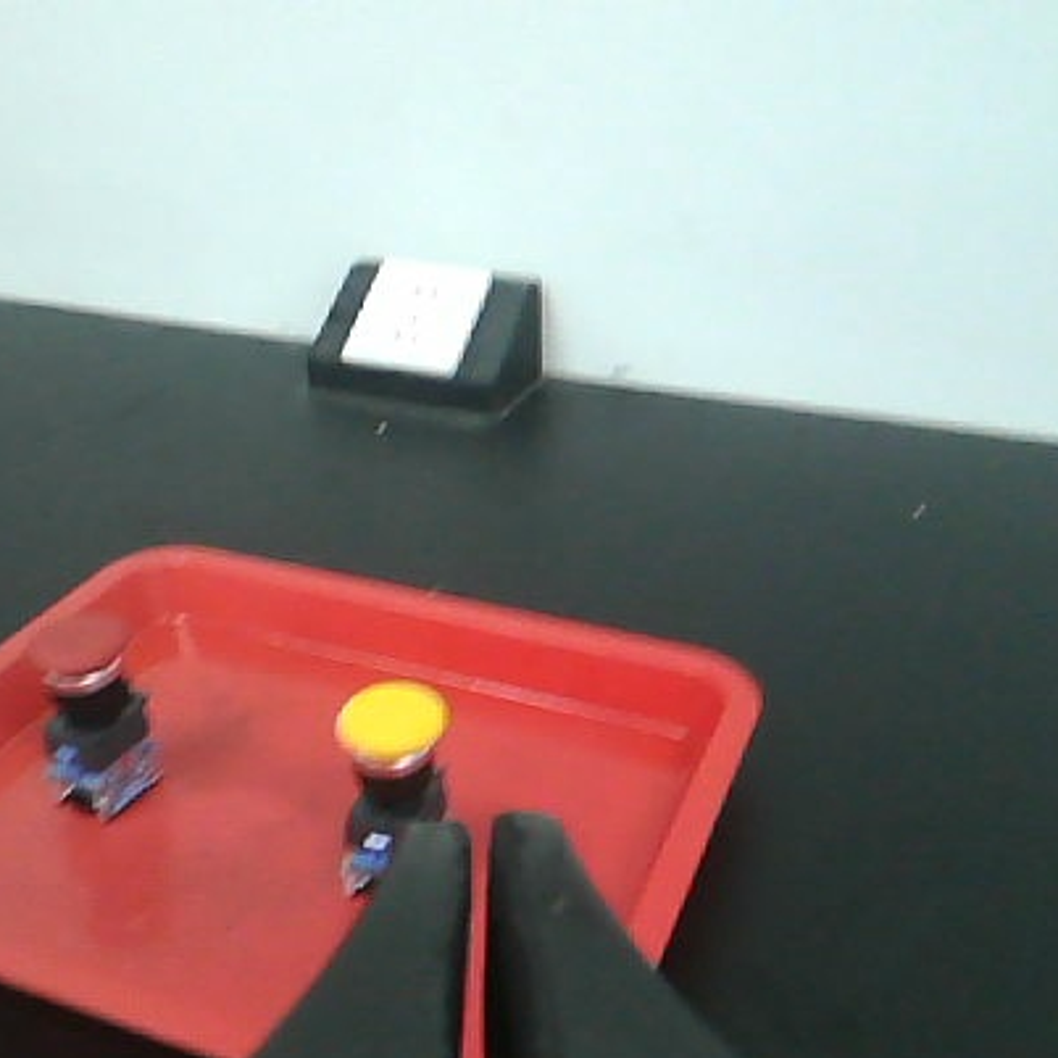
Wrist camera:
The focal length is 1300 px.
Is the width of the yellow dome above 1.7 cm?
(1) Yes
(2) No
1
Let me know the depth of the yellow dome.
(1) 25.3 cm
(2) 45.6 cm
2
